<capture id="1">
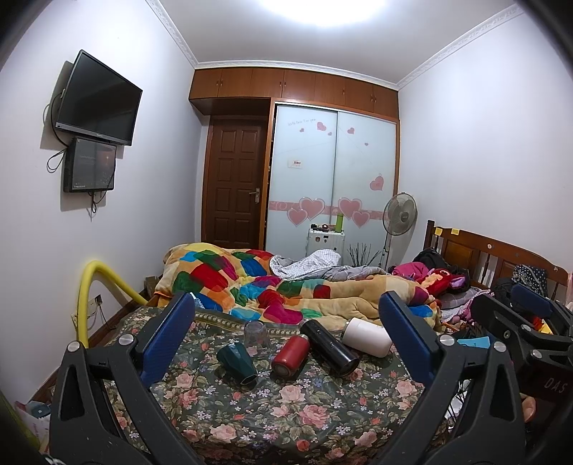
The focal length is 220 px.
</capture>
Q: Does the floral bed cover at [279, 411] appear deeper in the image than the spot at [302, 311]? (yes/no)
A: No.
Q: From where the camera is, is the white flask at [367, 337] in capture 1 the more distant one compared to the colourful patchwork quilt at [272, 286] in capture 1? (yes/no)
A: No.
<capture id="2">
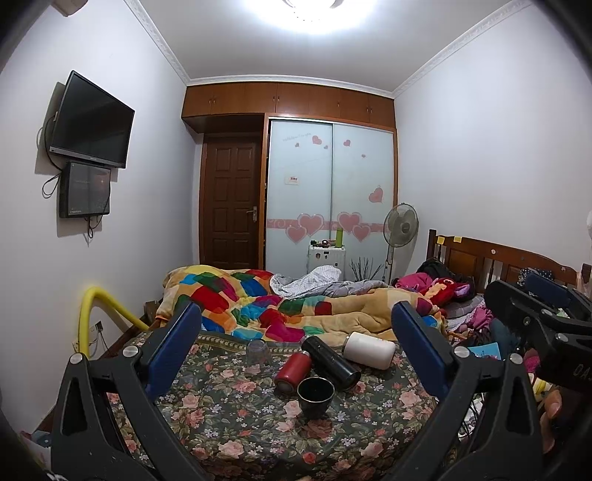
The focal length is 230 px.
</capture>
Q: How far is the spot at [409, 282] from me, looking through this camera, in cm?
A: About 153.3 centimetres.
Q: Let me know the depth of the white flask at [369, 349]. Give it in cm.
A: About 52.1 centimetres.
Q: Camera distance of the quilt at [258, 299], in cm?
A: About 114.9 centimetres.
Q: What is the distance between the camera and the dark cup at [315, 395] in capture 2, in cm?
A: About 39.0 centimetres.
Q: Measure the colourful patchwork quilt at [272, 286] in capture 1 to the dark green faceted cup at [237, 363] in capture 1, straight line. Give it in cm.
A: About 64.2 centimetres.
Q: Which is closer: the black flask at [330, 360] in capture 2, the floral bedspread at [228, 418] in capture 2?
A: The floral bedspread.
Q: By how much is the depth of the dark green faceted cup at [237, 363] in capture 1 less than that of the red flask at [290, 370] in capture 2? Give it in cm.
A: 6.4 centimetres.
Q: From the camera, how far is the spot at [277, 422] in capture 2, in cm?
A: About 35.6 centimetres.
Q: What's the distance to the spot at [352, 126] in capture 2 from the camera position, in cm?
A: About 234.4 centimetres.
